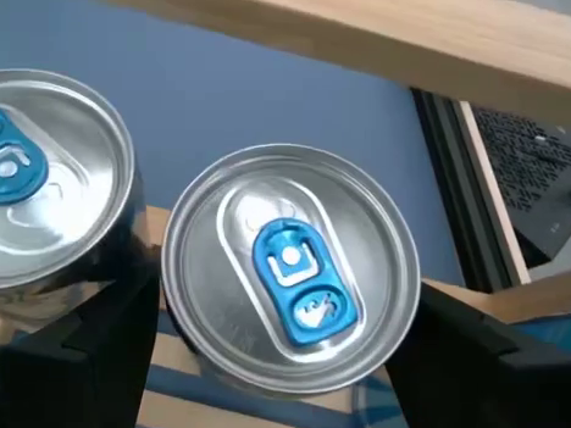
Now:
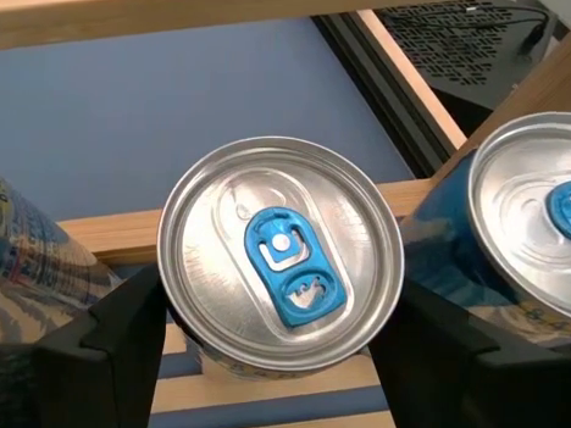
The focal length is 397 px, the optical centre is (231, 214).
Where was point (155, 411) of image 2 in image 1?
[141, 425]
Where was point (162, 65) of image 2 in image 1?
[257, 84]
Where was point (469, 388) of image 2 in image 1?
on the gripper
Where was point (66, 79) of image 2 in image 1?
[161, 62]
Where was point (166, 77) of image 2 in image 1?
[256, 97]
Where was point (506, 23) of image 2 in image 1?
[566, 164]
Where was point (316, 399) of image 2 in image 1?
out of view
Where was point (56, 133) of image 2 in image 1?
[134, 109]
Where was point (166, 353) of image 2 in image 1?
[172, 368]
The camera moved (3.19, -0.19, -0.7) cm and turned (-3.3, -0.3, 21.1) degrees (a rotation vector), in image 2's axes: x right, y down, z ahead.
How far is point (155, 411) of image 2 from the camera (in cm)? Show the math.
In image 1: (141, 425)
Lens distortion: small
Corrected for the turn = (141, 425) rotated by (3.3, 0.3, -21.1) degrees = (221, 414)
Disparity in x = 221 - 155 = 66 px
Pixels from centre = 221 - 231 = -10 px
Depth = (focal length * move right - pixels from centre * move ahead) / disparity = (397 * 3.19 - (-10) * (-0.7)) / 66 = (1266.43 - 7) / 66 = 1259.43 / 66 = 19.1 cm
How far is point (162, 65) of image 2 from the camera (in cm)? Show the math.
In image 1: (257, 84)
Lens distortion: small
Corrected for the turn = (257, 84) rotated by (3.3, 0.3, -21.1) degrees = (206, 58)
Disparity in x = 206 - 162 = 44 px
Pixels from centre = 206 - 231 = -25 px
Depth = (focal length * move right - pixels from centre * move ahead) / disparity = (397 * 3.19 - (-25) * (-0.7)) / 44 = (1266.43 - 17.5) / 44 = 1248.93 / 44 = 28.4 cm
